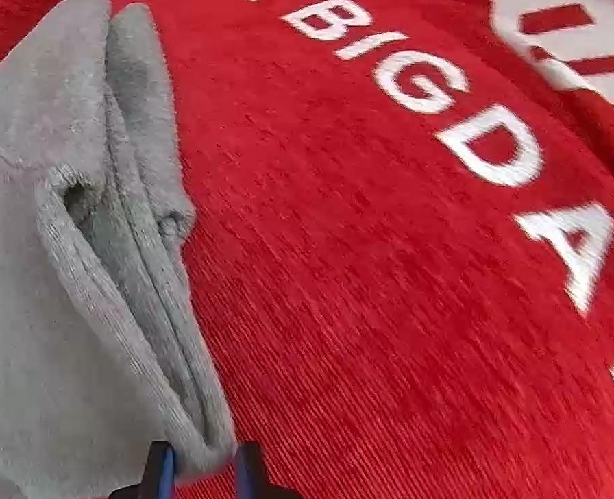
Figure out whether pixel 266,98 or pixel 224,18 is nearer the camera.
pixel 266,98
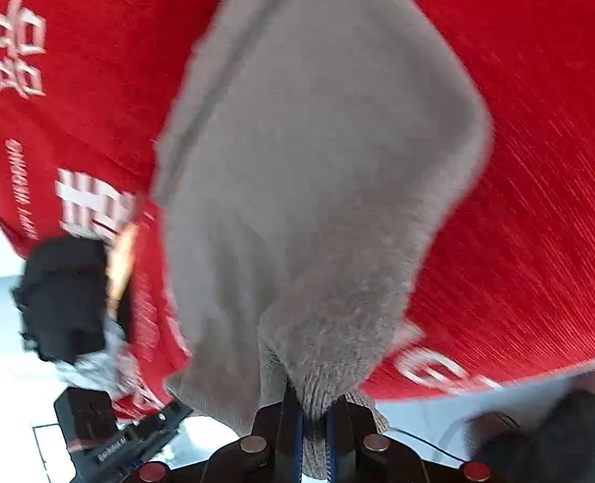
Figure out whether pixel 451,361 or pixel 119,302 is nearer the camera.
pixel 451,361
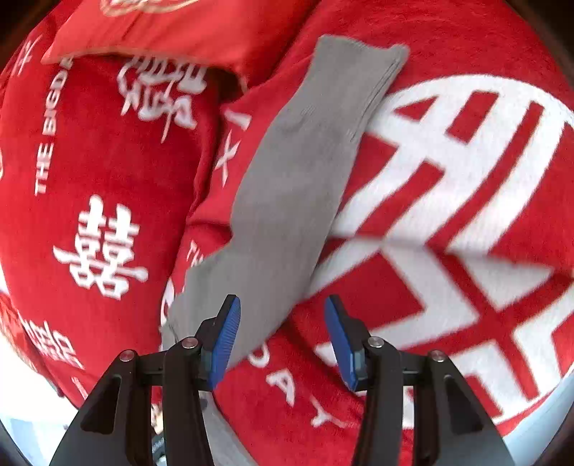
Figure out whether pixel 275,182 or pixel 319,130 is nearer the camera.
pixel 319,130
